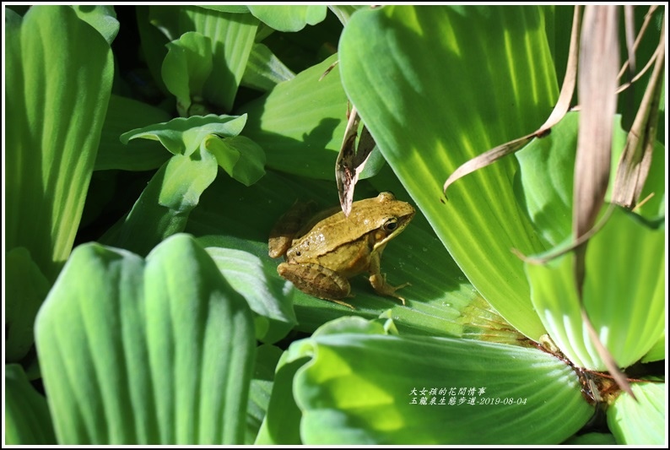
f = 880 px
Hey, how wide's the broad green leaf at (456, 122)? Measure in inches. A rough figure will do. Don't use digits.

Two inches

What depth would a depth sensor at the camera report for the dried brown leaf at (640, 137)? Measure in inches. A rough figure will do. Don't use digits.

Nine inches

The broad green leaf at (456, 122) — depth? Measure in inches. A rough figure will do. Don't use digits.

Ten inches

